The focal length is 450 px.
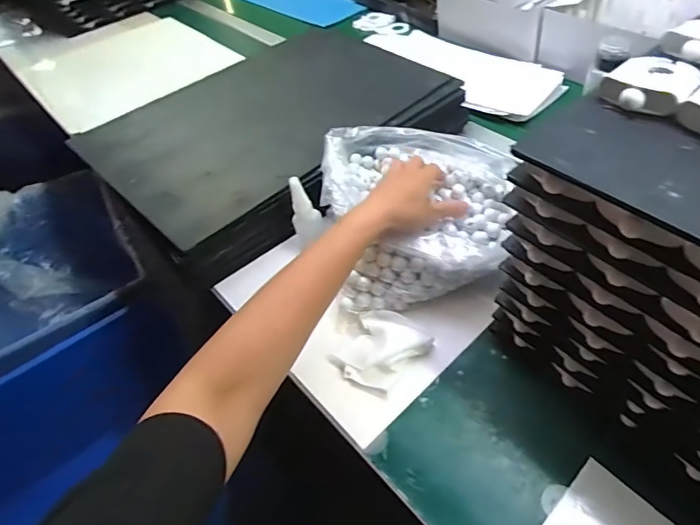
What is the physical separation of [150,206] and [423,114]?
40.2cm

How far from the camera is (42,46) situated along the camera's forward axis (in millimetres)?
1214

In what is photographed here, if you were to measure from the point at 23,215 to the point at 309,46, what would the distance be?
0.919 metres

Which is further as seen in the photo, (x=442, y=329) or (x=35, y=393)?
(x=35, y=393)

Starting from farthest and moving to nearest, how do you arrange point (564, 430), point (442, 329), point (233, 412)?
point (442, 329) > point (564, 430) > point (233, 412)

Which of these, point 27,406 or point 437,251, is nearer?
point 437,251

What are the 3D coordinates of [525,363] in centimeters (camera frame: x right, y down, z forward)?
(18.1, 10.4, 44.4)

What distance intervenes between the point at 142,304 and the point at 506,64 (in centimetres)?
93.3

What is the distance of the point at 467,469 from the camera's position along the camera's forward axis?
395mm

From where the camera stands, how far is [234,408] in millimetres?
351

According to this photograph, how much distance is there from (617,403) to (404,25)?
0.938 m

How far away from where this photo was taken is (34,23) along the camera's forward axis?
1.393m

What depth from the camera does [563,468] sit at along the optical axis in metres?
0.374

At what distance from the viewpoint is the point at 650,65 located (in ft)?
1.076

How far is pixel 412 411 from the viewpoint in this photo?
0.440 m

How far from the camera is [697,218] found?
233mm

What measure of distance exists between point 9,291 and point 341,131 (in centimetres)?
109.5

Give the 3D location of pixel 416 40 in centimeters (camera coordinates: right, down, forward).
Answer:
(15.0, -49.0, 98.6)

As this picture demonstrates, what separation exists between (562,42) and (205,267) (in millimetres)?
708

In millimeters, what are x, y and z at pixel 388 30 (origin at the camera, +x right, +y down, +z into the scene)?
(92, -526, 1018)

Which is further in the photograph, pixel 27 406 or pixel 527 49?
pixel 27 406

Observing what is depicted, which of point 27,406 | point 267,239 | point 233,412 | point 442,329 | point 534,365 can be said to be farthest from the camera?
point 27,406

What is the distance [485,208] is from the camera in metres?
0.527
